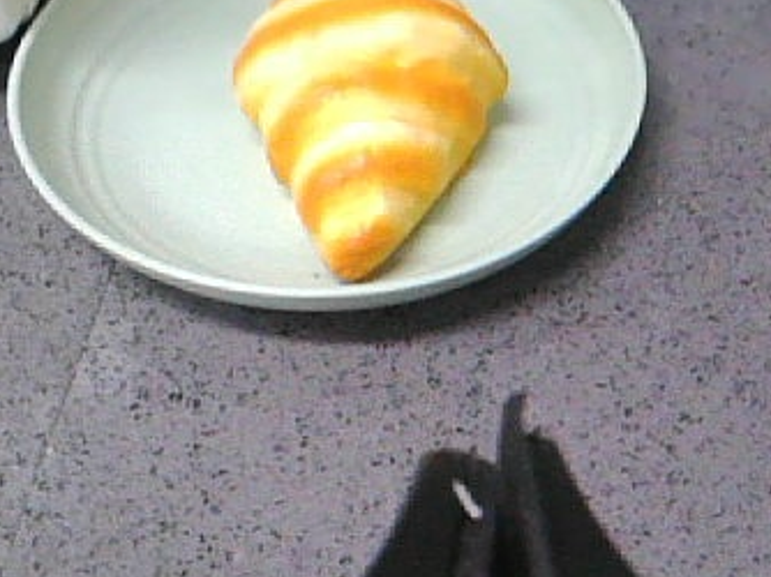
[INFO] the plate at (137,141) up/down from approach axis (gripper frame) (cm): down: 3.1
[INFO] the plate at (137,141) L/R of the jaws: left
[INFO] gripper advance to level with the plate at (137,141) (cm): 24.9
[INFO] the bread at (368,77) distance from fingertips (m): 0.224
